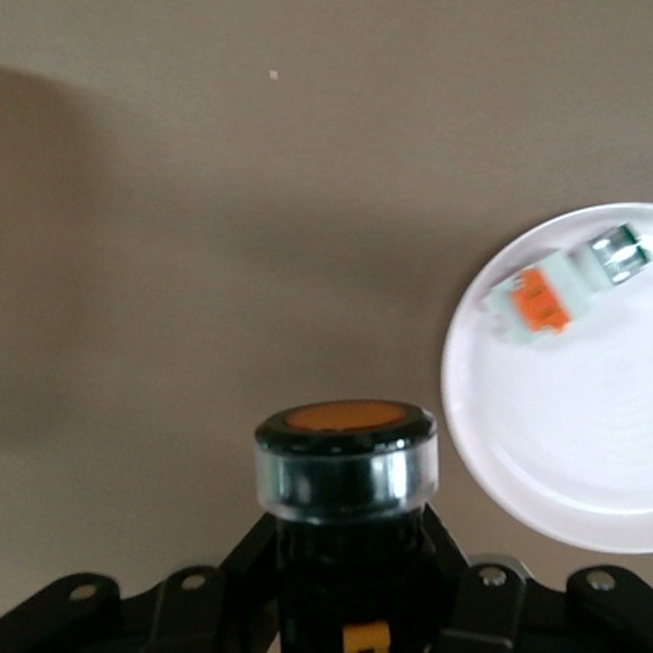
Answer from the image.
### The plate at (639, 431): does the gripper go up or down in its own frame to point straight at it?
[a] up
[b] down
b

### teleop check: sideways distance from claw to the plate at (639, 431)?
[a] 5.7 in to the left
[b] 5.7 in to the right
b

